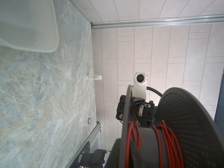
Measured against the claw, the white bin located at column 37, row 29 lies left.
In the gripper's frame, the white bin located at column 37, row 29 sits relative to its pointing line, up or down, at 114 millimeters up.
